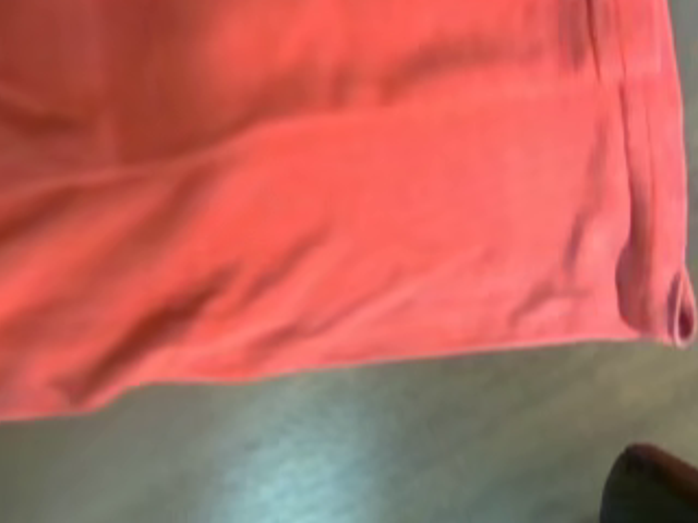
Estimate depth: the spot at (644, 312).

~23.6 centimeters

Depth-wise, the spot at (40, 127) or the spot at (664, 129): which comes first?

the spot at (664, 129)

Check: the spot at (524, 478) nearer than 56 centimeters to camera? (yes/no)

yes

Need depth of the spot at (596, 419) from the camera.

~26.0 centimeters

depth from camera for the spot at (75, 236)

~26.6 centimeters

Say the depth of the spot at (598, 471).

~27.0 centimeters

